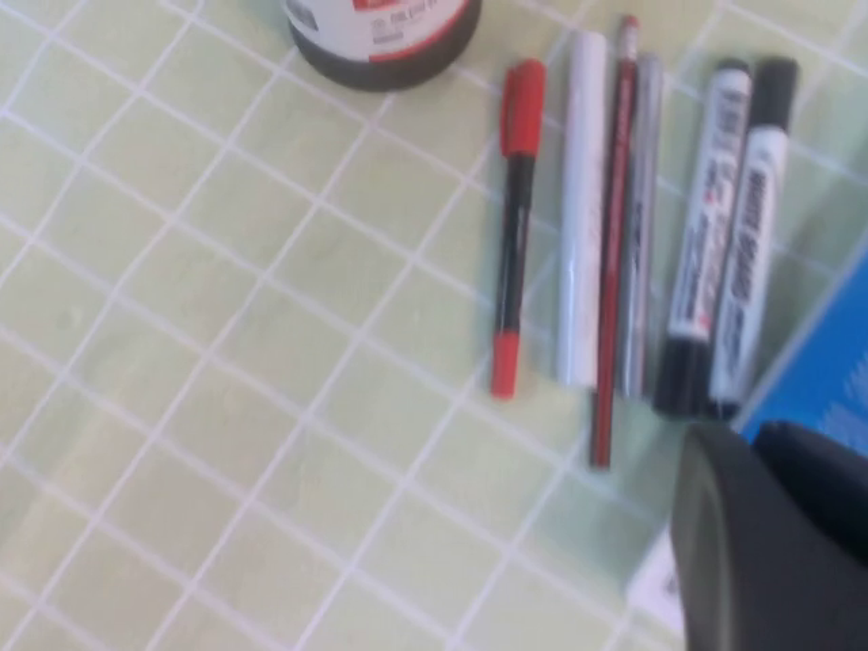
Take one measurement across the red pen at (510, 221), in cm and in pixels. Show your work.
Physical size ≈ 13.7 cm
Endpoints: (493, 394), (527, 59)
Size in the image = √((527 - 493)² + (394 - 59)²) = 337 px
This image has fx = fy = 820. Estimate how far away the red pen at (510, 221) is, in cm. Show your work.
Depth = focal length × physical size / size in the image = 820 × 13.7 / 337 = 33.3 cm
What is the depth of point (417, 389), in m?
0.324
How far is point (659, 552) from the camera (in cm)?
27.8
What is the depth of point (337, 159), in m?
0.344
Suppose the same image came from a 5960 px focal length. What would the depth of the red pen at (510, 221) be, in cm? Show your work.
Depth = focal length × physical size / size in the image = 5960 × 13.7 / 337 = 242.3 cm
